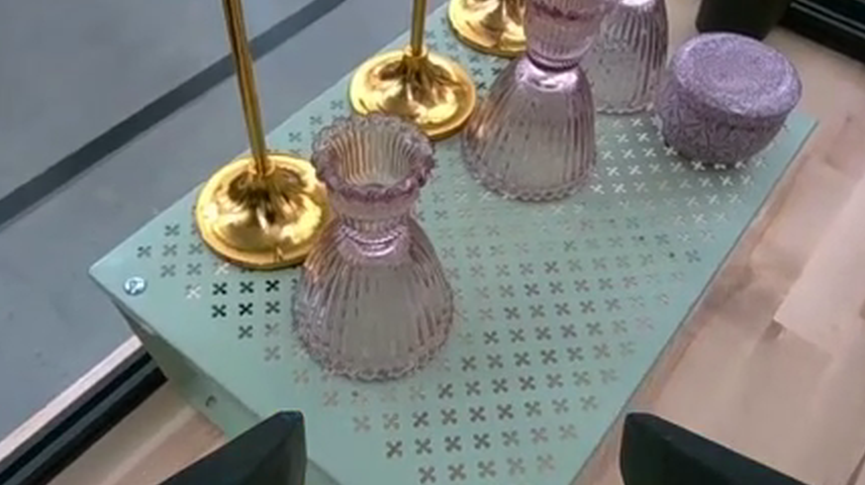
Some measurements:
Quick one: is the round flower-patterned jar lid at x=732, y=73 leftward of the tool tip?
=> No
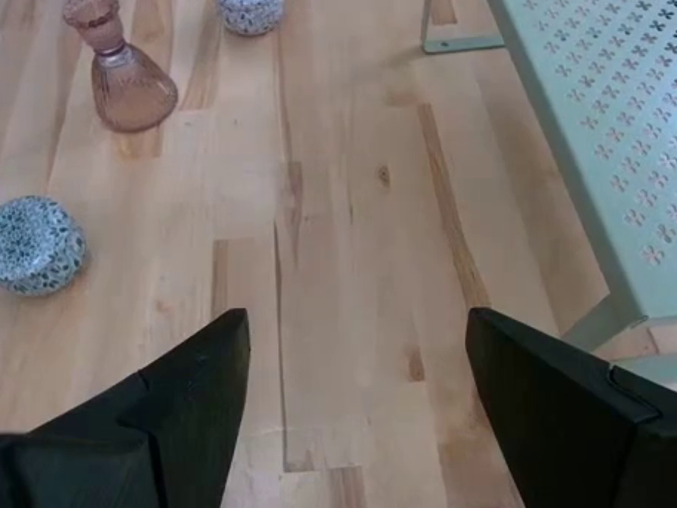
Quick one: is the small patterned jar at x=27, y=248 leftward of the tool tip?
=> Yes
